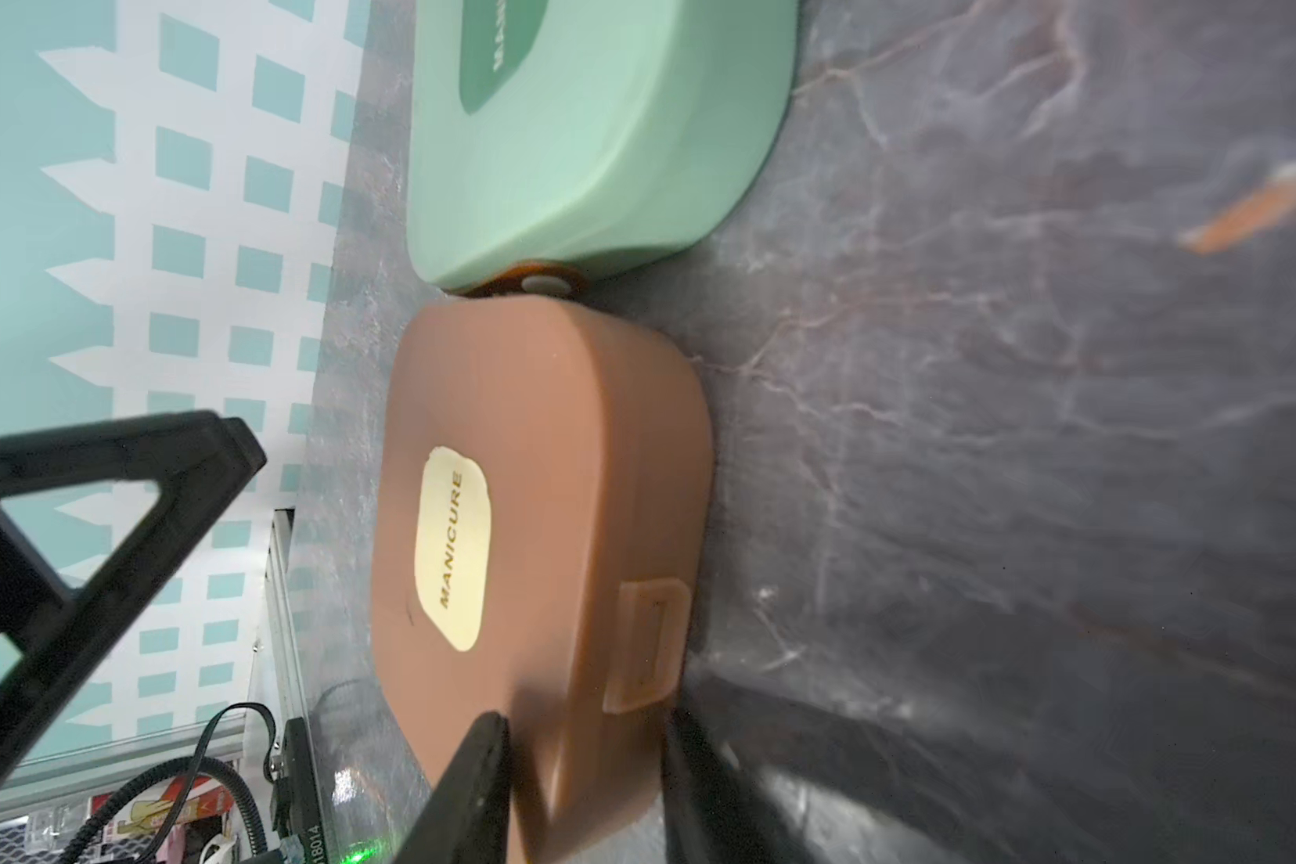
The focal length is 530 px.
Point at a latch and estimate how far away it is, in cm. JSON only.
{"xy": [650, 642], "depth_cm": 9.4}
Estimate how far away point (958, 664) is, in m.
0.068
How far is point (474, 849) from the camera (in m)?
0.072
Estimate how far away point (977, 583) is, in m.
0.066
